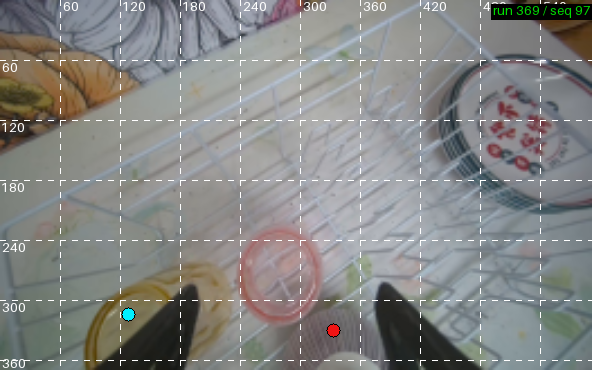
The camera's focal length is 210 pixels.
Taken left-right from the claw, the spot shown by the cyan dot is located 0.109 metres left.
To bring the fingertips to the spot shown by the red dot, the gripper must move 0.042 metres right, 0.110 metres down and 0.048 metres forward.
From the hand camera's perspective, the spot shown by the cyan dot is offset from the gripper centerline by 0.055 metres down.
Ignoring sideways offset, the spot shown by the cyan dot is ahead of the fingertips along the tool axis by 0.029 metres.
